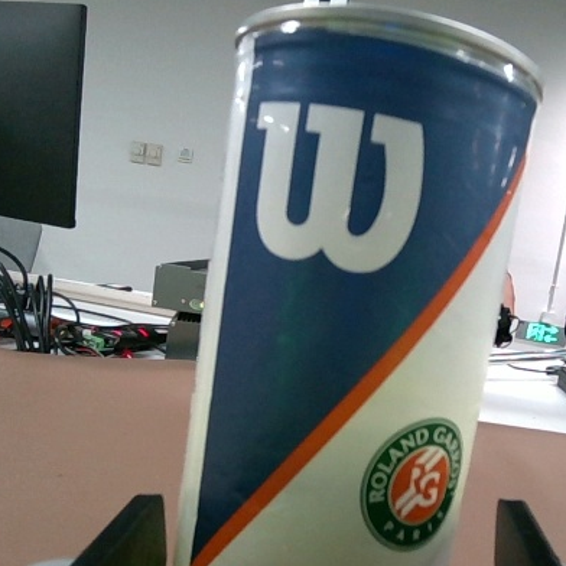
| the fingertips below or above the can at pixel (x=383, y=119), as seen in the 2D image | below |
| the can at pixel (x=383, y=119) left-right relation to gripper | right |
